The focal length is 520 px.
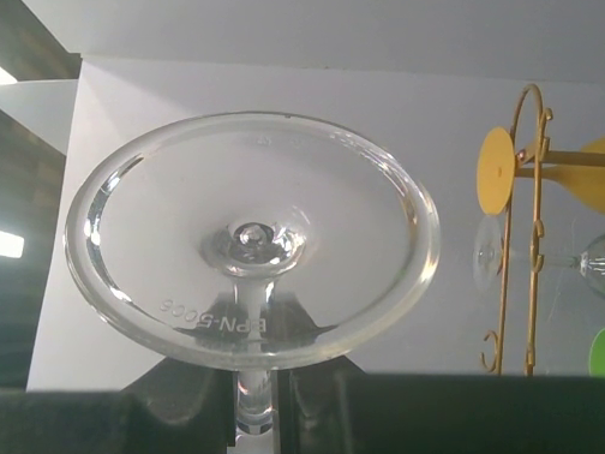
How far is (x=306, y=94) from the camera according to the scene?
86.8 centimetres

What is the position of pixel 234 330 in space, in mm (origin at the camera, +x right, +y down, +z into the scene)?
(-11, 17, 85)

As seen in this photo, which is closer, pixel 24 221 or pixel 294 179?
pixel 294 179

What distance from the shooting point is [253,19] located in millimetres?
750

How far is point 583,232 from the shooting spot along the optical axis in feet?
2.666

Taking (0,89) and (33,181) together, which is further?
(33,181)

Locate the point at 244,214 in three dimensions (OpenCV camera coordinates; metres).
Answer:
(-0.012, -0.002, 0.103)

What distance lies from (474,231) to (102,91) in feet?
2.172

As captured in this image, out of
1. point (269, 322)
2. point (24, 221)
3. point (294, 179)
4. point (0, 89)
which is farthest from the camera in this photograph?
point (24, 221)

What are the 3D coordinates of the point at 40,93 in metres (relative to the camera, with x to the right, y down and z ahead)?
(-0.517, -0.264, 0.990)

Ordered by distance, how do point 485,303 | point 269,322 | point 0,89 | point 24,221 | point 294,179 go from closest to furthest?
point 269,322 < point 294,179 < point 485,303 < point 0,89 < point 24,221

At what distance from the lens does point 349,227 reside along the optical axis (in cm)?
10.4

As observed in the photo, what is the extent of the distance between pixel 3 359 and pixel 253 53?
2.797 meters

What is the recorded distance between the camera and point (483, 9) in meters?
0.687

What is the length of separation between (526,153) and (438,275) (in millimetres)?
435

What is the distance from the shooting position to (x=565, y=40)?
2.424 ft

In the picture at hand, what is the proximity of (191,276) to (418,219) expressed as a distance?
0.046m

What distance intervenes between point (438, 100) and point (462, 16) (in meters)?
0.167

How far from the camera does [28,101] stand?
1.024 metres

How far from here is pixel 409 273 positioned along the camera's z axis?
98 millimetres

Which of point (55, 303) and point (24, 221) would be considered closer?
point (55, 303)

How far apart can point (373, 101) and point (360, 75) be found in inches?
1.99

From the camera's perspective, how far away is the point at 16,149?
107.20 inches
